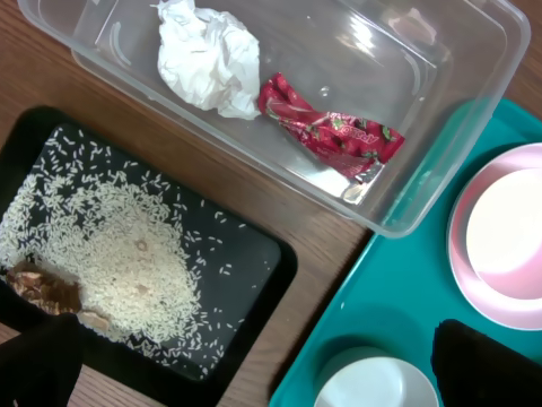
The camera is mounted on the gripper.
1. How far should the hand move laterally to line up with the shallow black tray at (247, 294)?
left 0.5 in
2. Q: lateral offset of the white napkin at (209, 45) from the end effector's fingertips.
left 1.6 in
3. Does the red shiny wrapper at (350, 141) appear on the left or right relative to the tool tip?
right
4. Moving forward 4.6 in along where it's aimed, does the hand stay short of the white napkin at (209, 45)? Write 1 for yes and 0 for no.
1
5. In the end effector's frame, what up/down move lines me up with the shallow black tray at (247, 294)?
down 6.6 in
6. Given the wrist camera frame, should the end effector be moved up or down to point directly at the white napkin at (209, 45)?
up
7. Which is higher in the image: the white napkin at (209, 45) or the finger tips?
the white napkin at (209, 45)
